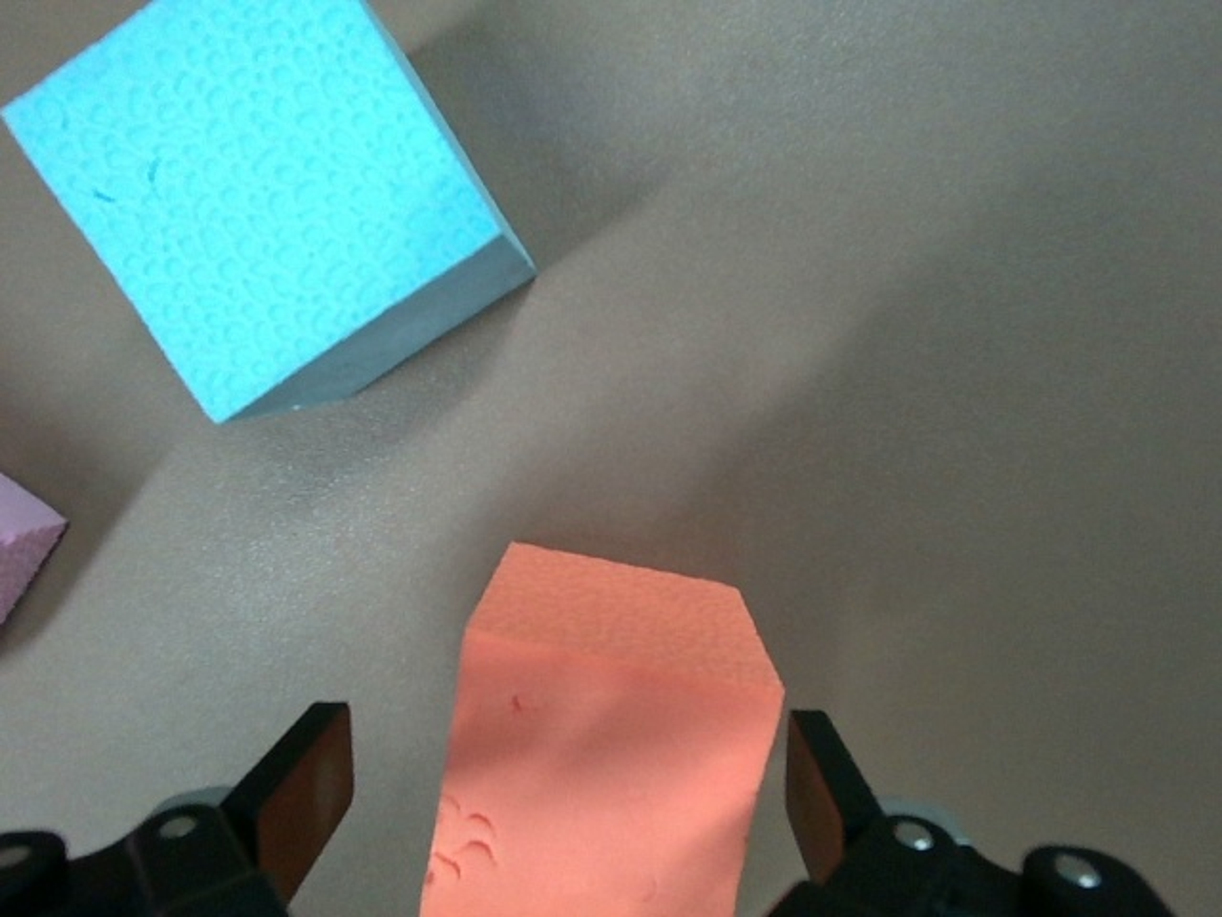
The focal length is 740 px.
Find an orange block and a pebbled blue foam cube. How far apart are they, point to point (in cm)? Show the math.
Orange block: pixel (617, 707), depth ≈ 13.3 cm
Pebbled blue foam cube: pixel (252, 157), depth ≈ 11.7 cm
Difference in the image plane ≈ 11.0 cm
Depth difference = 13.3 - 11.7 = 1.6 cm
Distance = √(difference in the image plane² + depth difference²) = √(11.0² + 1.6²) = 11.1 cm
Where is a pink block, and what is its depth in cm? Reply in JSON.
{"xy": [31, 526], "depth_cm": 17.8}
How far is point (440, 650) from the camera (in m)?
0.195
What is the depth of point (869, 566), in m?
0.190
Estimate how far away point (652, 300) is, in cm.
18.0
